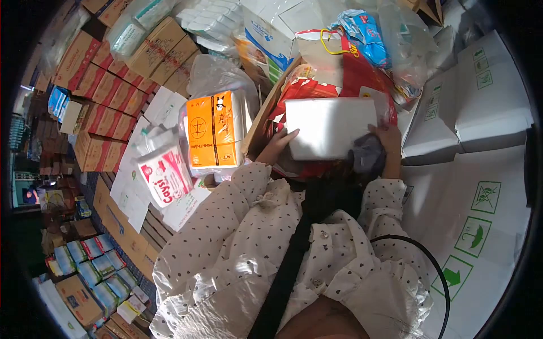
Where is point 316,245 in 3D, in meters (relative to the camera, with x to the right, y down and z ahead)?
(0.060, 0.107, 0.219)

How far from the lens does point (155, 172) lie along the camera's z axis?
2.156ft

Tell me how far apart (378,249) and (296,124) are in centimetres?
40.5

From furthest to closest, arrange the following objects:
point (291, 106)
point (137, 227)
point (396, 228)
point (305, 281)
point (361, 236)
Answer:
point (137, 227) → point (291, 106) → point (396, 228) → point (361, 236) → point (305, 281)

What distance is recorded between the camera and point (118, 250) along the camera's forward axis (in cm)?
149.0

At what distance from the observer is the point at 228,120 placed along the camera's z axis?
612 mm

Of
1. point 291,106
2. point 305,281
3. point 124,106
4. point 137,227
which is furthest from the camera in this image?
point 137,227

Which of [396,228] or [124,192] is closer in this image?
[396,228]

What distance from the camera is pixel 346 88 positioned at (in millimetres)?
521

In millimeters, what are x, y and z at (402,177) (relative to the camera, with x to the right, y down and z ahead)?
(355, 24, 383)

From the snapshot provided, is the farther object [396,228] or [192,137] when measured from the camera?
[192,137]

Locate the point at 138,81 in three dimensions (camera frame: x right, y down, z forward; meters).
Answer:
(-1.458, -0.930, 1.264)

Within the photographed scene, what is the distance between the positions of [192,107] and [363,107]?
63.9cm

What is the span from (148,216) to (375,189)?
197.6 centimetres

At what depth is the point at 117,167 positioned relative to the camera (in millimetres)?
1469

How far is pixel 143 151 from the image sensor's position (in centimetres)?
133.5

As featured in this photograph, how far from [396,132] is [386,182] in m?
0.165

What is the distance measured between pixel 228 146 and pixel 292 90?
33.4cm

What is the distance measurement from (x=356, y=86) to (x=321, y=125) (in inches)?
8.14

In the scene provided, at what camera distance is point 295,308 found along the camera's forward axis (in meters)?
0.141

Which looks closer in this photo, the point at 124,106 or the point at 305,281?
the point at 305,281

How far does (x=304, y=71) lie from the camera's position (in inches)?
24.80

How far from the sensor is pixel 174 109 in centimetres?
144.3
